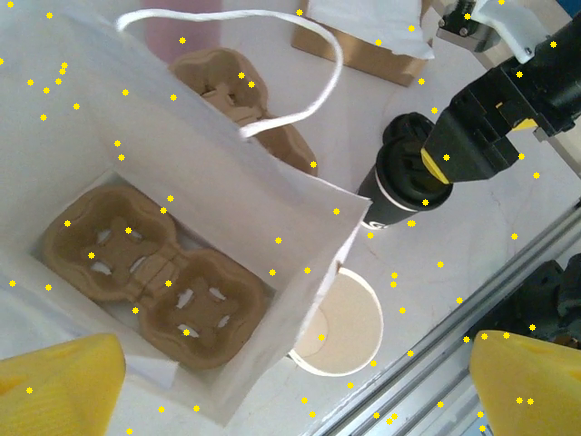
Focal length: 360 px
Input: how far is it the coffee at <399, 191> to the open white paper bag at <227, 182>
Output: 20.5 cm
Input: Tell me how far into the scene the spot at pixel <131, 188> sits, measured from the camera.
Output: 36.3 cm
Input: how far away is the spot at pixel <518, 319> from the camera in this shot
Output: 46.4 cm
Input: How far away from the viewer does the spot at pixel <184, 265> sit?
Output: 36.6 cm
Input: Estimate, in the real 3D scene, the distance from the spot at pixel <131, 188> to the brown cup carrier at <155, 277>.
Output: 9.5 cm
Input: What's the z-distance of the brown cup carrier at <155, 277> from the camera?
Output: 34.4 cm
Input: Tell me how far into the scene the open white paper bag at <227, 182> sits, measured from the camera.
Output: 24.0 cm
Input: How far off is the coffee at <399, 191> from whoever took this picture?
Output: 37.3 cm
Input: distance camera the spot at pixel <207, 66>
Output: 43.4 cm
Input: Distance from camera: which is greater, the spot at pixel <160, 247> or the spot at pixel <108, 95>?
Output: The spot at pixel <160, 247>
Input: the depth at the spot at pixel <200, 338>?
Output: 36.9 cm
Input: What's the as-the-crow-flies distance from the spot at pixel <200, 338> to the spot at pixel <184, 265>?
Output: 7.8 cm
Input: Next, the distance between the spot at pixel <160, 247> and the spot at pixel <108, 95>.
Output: 18.0 cm
